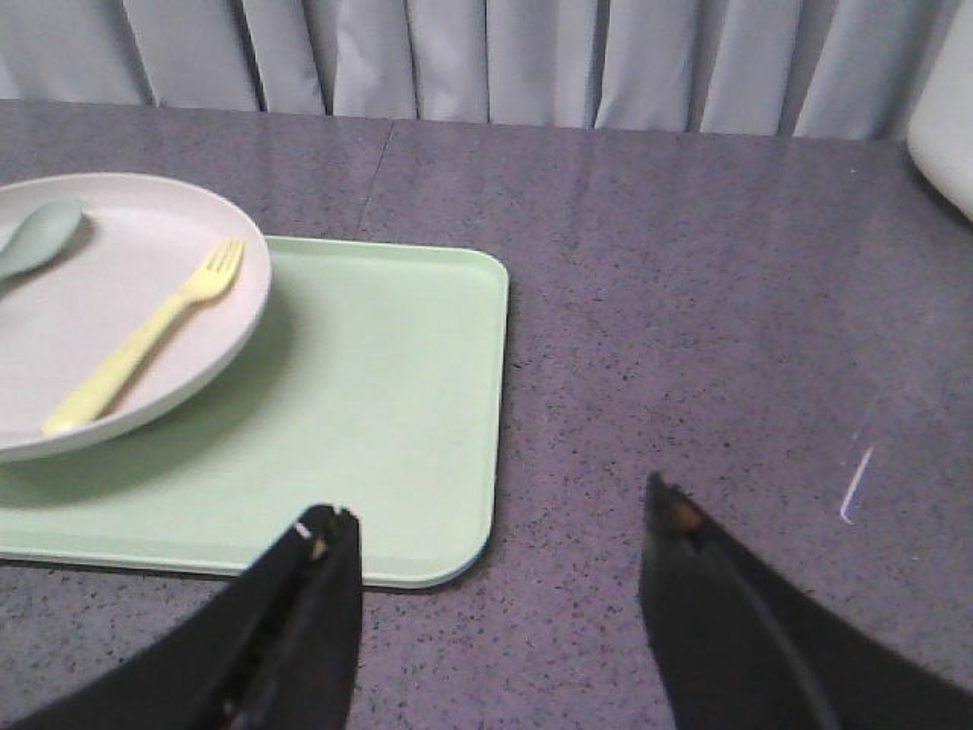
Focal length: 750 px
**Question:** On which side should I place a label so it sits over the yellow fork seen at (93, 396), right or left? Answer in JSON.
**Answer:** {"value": "left"}

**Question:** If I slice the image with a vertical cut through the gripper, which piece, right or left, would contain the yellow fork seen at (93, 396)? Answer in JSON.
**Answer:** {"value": "left"}

